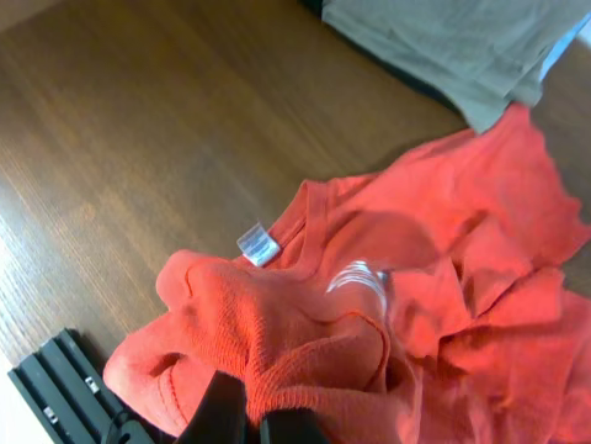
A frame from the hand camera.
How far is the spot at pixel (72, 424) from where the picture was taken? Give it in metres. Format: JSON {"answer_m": 0.323}
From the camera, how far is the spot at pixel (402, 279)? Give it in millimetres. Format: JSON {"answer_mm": 394}
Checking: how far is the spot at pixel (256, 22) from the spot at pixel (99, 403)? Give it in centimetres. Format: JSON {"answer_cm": 47.3}
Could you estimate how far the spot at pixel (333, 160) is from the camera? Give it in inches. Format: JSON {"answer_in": 18.5}
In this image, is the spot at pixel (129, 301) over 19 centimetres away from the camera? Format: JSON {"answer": true}
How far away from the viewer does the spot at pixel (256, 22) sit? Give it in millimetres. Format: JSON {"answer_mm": 518}
